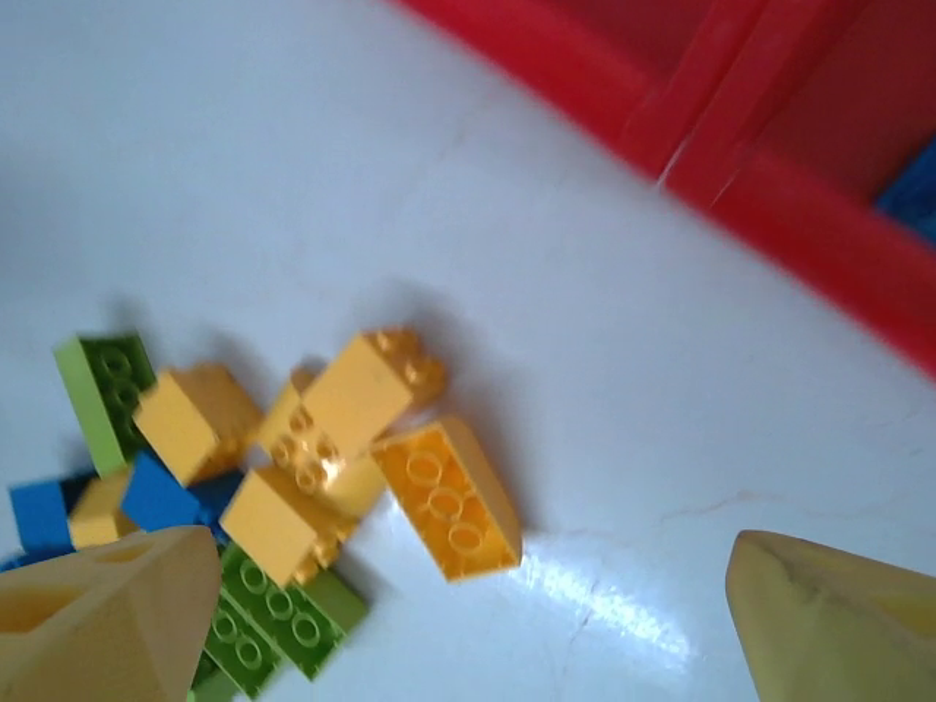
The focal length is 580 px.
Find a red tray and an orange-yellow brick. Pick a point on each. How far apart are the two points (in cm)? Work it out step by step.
Red tray: at (632, 69), depth ≈ 15.3 cm
Orange-yellow brick: at (440, 476), depth ≈ 20.3 cm
Offset across the image ≈ 13.1 cm
Depth offset = 20.3 - 15.3 = 5.0 cm
Distance = sqrt(offset across the image^2 + depth offset^2) = sqrt(13.1^2 + 5.0^2) = 14.0 cm
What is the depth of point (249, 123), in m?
0.254
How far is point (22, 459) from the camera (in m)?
0.328
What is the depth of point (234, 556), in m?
0.247
